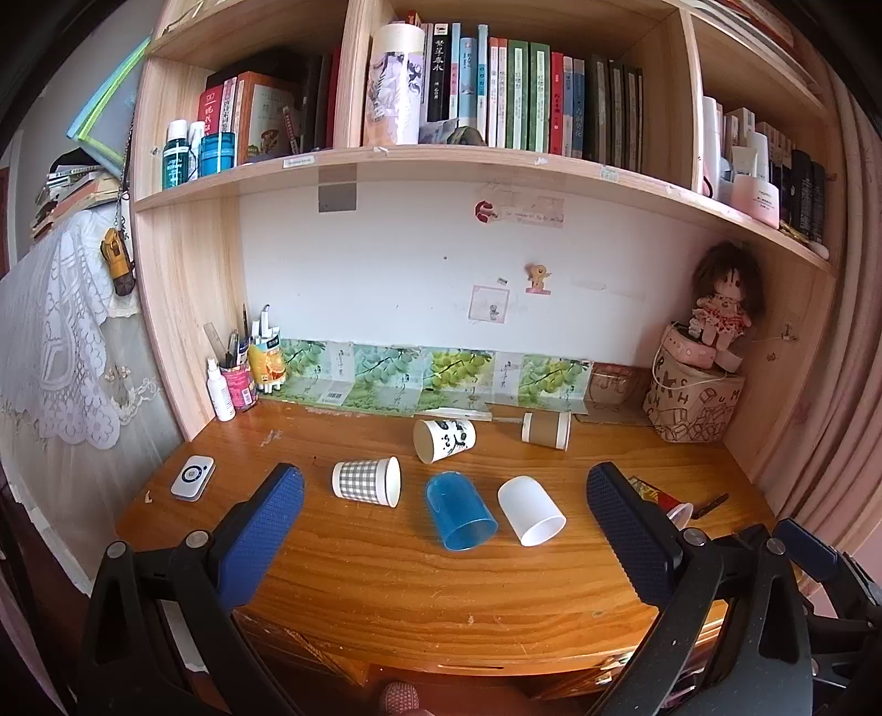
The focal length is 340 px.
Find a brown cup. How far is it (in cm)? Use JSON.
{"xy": [546, 431], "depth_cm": 55.8}
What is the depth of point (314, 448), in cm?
56.5
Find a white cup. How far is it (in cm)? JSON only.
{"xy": [531, 511], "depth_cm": 40.0}
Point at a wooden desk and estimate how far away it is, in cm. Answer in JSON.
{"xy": [419, 584], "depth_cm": 35.1}
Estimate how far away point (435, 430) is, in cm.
52.3
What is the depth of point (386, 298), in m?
0.68
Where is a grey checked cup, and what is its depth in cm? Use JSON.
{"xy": [367, 481], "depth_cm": 43.4}
